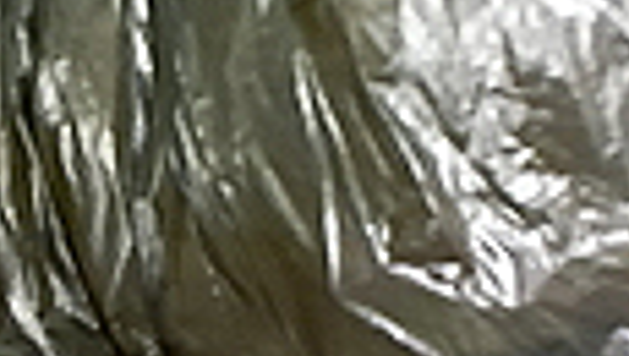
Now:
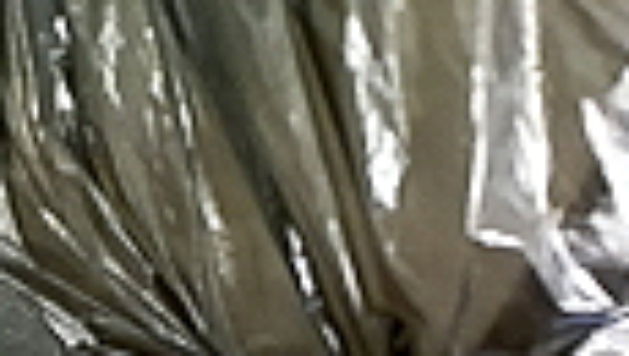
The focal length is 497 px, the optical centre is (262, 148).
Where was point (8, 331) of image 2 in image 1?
out of view
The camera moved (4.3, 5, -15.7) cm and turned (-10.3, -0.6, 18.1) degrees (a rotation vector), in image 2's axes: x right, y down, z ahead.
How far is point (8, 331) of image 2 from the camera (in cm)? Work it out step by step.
Same point in image 1: out of view, so can't triangulate
Estimated depth: about 43.0 cm
